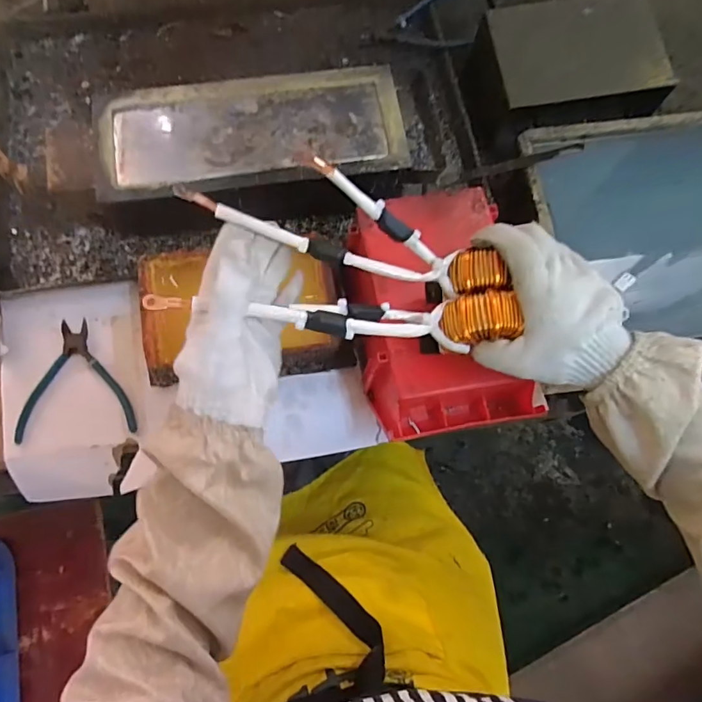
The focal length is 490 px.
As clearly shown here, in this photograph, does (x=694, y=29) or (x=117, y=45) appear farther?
(x=694, y=29)

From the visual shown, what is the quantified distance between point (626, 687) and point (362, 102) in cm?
131.4

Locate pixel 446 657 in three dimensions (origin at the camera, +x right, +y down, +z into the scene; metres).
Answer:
(0.085, 0.277, 0.432)

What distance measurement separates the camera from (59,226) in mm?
591

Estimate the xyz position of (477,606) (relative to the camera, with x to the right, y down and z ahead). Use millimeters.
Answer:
(132, 270, 510)

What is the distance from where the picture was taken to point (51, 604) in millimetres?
562

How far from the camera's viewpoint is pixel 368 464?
66.2 centimetres

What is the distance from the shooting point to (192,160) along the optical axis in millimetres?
544

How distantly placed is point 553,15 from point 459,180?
9.58 inches

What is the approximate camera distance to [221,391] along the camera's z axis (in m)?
0.309

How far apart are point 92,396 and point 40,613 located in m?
0.280

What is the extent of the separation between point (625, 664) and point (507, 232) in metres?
1.197

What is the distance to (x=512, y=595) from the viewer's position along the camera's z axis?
1251 millimetres

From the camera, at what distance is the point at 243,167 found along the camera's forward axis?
0.539 metres

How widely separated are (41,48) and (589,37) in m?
0.708

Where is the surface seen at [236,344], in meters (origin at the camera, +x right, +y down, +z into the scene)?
(-0.074, -0.003, 0.310)

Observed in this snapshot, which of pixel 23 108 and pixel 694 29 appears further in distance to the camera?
pixel 694 29

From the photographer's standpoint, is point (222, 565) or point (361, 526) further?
point (361, 526)

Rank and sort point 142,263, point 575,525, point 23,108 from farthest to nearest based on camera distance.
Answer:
point 575,525 > point 23,108 > point 142,263

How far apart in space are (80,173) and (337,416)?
38.6 centimetres

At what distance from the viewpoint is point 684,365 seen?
35.0 centimetres

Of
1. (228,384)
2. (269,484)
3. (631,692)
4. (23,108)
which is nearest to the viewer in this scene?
(228,384)

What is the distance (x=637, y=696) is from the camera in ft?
3.570
